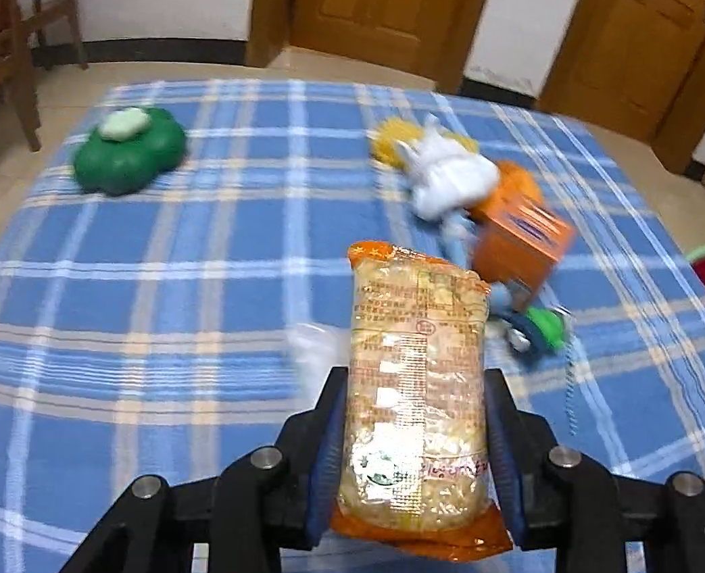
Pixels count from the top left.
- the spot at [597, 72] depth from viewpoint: 1.608 meters
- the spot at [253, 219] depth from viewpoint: 0.256 meters
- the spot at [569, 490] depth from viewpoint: 0.061 meters
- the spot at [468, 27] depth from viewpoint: 1.417 meters
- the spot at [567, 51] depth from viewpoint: 1.398 meters
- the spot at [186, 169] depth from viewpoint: 0.283 meters
